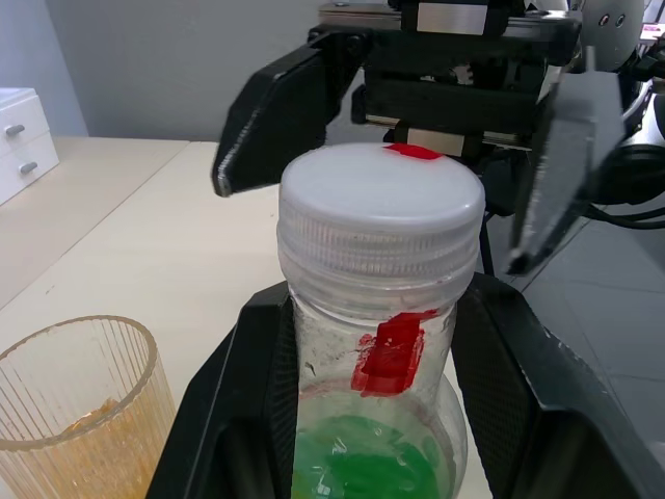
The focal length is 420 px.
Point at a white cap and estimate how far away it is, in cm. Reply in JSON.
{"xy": [379, 226], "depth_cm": 5.9}
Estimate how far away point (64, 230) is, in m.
0.441
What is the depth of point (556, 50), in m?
0.103
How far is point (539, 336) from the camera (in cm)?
6.4
